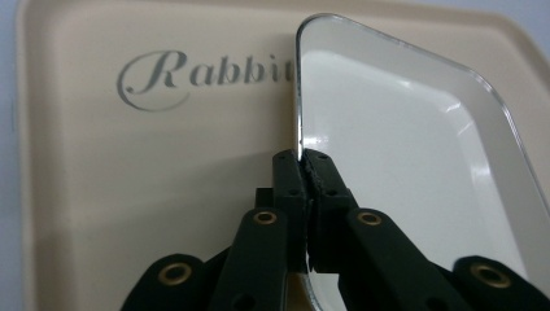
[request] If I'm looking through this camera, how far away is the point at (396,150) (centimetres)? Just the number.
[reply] 16.4
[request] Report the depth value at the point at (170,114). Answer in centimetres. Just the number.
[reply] 12.5
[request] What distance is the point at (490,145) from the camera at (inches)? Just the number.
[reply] 7.3
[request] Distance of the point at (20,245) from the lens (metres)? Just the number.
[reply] 0.087
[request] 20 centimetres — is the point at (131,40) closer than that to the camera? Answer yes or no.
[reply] yes
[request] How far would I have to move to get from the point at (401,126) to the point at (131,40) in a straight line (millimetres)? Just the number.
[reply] 156
